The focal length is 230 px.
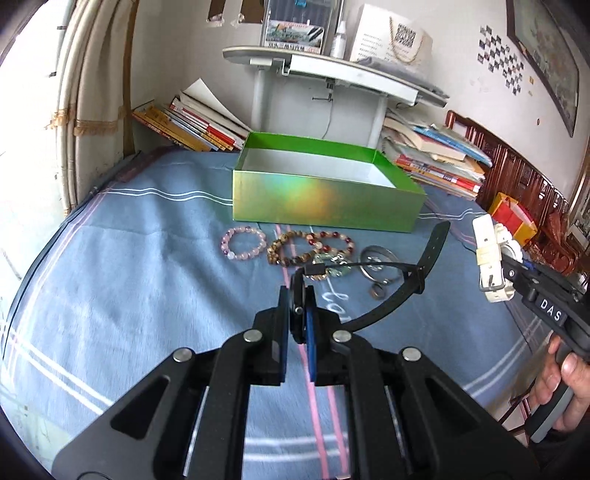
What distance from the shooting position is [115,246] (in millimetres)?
220

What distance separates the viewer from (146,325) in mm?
158

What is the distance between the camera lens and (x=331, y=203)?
29.1cm

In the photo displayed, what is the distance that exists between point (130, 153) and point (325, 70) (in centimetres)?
44.5

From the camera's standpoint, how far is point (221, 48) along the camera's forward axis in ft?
1.436

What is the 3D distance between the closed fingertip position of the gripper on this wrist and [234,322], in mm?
84

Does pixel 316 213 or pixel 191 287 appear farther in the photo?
pixel 316 213

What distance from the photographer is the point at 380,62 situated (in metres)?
0.337

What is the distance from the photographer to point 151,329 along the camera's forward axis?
0.514ft

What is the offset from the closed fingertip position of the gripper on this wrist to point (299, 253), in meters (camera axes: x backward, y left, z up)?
(-0.136, -0.006, 0.013)

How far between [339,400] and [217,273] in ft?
0.545

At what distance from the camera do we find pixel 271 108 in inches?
22.77

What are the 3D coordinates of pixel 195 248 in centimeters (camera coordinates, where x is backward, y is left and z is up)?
(-24.3, 11.4, -1.6)

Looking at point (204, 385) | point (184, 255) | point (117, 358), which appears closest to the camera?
point (204, 385)

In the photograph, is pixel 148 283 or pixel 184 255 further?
pixel 184 255

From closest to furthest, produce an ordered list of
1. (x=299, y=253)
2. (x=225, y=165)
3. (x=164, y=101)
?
(x=299, y=253), (x=225, y=165), (x=164, y=101)

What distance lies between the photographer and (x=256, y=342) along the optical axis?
0.232 feet

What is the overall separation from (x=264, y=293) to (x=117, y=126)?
0.418m

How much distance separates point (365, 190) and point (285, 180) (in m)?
0.105

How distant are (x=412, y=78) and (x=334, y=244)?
0.401 metres

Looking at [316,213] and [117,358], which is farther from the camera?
[316,213]

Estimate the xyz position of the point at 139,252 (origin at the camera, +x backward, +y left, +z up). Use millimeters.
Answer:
(-222, 183, -21)

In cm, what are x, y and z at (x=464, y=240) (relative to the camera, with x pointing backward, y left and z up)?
(-34.9, -32.7, -1.1)

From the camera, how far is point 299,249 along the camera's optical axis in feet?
0.896

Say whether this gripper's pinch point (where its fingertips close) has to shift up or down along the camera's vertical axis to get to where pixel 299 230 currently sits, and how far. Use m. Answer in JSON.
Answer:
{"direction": "up", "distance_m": 0.039}

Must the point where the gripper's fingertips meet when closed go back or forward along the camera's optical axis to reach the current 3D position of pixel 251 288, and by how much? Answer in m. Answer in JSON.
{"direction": "forward", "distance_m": 0.086}

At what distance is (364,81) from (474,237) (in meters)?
0.370
